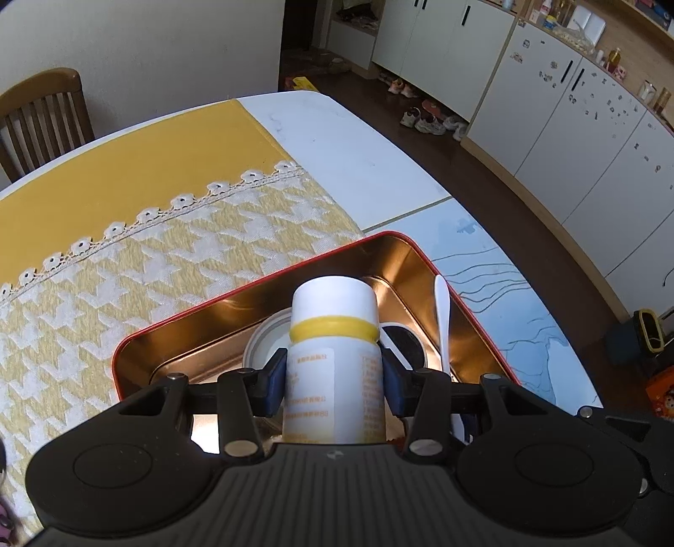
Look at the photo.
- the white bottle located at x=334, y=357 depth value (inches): 4.6
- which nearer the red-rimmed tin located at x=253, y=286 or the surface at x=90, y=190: red-rimmed tin located at x=253, y=286
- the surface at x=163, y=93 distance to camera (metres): 0.804
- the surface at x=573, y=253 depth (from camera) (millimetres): 1414
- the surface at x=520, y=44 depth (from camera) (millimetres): 1084
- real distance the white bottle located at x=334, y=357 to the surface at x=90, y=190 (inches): 12.2
